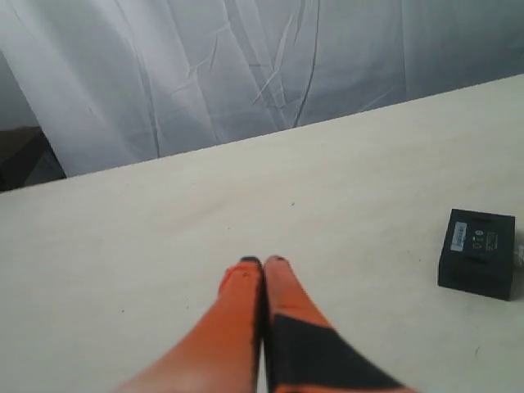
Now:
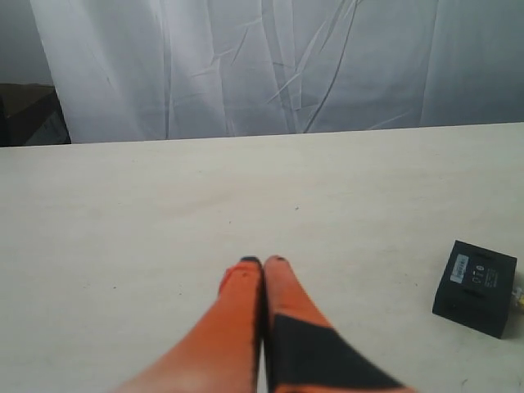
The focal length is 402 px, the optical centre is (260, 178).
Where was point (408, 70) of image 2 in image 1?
[384, 48]
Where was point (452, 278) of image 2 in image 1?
[452, 248]
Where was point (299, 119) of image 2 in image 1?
[285, 115]
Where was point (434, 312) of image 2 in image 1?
[440, 284]
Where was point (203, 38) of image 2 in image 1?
[176, 52]
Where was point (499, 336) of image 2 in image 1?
[507, 298]
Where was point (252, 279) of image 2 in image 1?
on the gripper
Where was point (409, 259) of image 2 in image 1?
[410, 236]
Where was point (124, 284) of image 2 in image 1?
[132, 309]
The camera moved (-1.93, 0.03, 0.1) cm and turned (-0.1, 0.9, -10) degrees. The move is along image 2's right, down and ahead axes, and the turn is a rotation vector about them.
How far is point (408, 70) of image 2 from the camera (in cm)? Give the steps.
Same point in image 1: (384, 48)
Lens distortion: small
Corrected for the turn = (384, 48) rotated by (0.1, -0.9, 10) degrees = (398, 71)
Shift in x = 398 - 408 = -10 px
Pixels from centre = 398 - 260 = 138 px
Depth = (focal length * move right - pixels from centre * move ahead) / shift = (402 * (-1.93) - 138 * 0.1) / (-10) = (-775.86 - 13.8) / (-10) = -789.66 / (-10) = 79.0 cm
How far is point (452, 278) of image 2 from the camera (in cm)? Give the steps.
Same point in image 1: (452, 248)
Lens distortion: small
Corrected for the turn = (452, 248) rotated by (0.1, -0.9, 10) degrees = (429, 278)
Shift in x = 429 - 452 = -23 px
Pixels from centre = 429 - 260 = 169 px
Depth = (focal length * move right - pixels from centre * move ahead) / shift = (402 * (-1.93) - 169 * 0.1) / (-23) = (-775.86 - 16.9) / (-23) = -792.76 / (-23) = 34.5 cm
